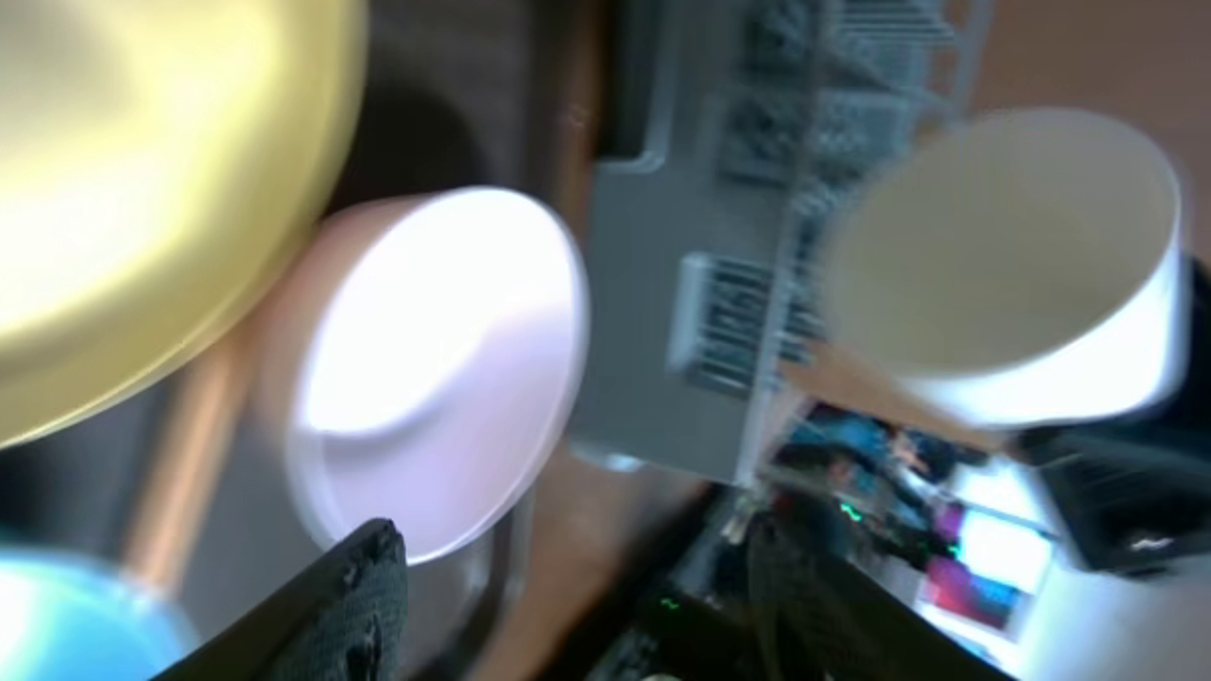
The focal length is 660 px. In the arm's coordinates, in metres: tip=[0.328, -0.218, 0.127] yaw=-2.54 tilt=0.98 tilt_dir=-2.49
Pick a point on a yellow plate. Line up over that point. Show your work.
Yellow plate: at (147, 79)
Going straight down, the gripper lands at: (170, 352)
Offset right in the picture ~ 0.016 m (measured parallel to the ground, though from here the point appears left of the landing spot)
Offset up in the picture ~ 0.060 m
Picture right, in the arm's axes = (cos(yaw), sin(yaw)) = (cos(-2.54), sin(-2.54)) = (-0.824, -0.566)
Picture up, in the arm's axes = (-sin(yaw), cos(yaw)) = (0.566, -0.824)
Move = offset right * picture right + offset up * picture up = 0.016 * (-0.824, -0.566) + 0.060 * (0.566, -0.824) = (0.021, -0.058) m
New position = tip + move = (0.328, -0.218) + (0.021, -0.058) = (0.349, -0.276) m
Distance to move = sqrt(0.021**2 + (-0.058)**2) = 0.062 m
Lined up before moving (within 0.02 m)? 0.062 >= 0.02, so no
